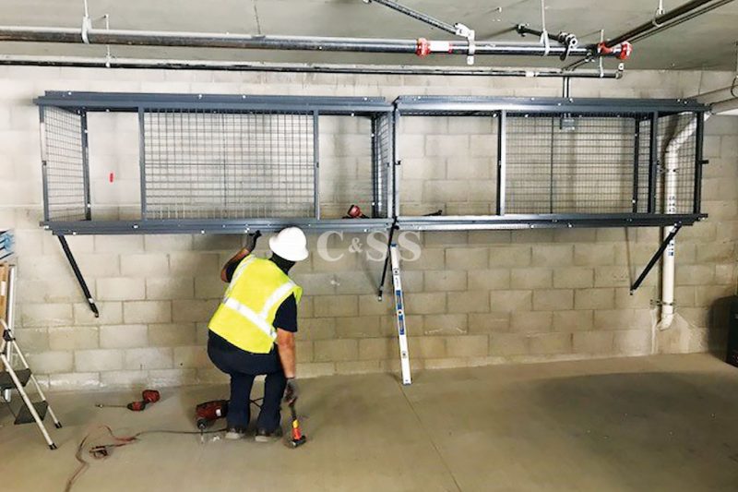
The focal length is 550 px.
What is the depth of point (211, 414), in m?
3.457
